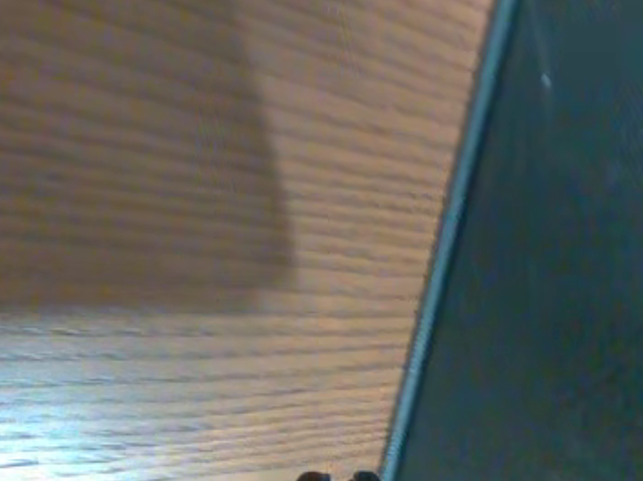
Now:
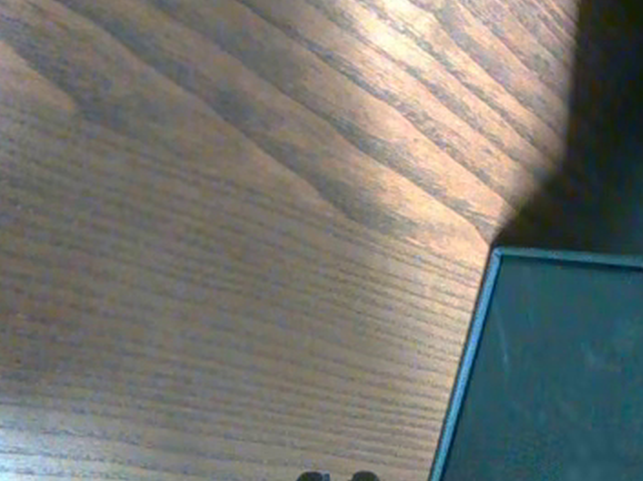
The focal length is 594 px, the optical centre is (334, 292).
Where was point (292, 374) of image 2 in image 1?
[157, 123]
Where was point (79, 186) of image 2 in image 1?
out of view
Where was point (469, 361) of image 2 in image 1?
[486, 100]
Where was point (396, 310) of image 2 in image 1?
[351, 1]
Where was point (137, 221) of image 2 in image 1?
out of view
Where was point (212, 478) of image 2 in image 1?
[35, 314]
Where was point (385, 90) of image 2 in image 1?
out of view
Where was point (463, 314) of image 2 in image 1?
[476, 14]
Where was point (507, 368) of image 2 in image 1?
[552, 100]
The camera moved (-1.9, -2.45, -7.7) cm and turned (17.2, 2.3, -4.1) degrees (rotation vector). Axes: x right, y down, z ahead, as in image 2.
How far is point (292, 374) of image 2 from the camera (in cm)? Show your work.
Match in image 1: (157, 123)
Lens distortion: small
With the camera's turn undone = (157, 123) rotated by (-17.2, -2.3, 4.1) degrees = (144, 292)
Shift in x = 144 - 292 = -148 px
Pixels from centre = 144 - 334 = -190 px
Depth = (focal length × move right - pixels from centre × move ahead) / shift = (594 × (-1.9) - (-190) × (-7.7)) / (-148) = (-1128.6 - 1463) / (-148) = -2591.6 / (-148) = 17.5 cm
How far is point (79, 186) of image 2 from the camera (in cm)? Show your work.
Match in image 1: out of view, so can't triangulate
Estimated depth ≈ 13.7 cm
